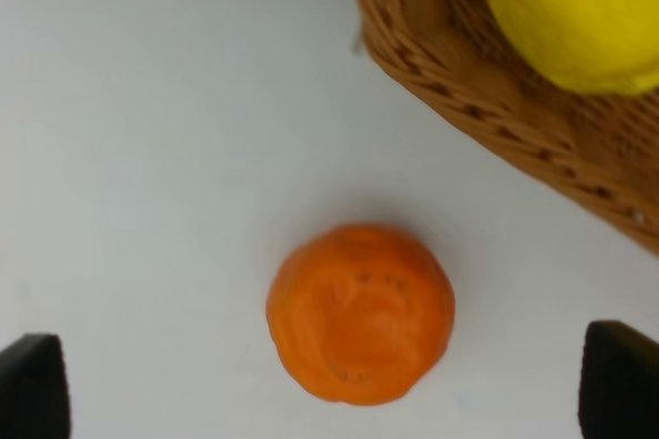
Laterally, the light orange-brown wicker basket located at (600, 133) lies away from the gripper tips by 5.0 inches right.
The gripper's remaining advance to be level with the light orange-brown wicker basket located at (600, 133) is 6.7 inches.
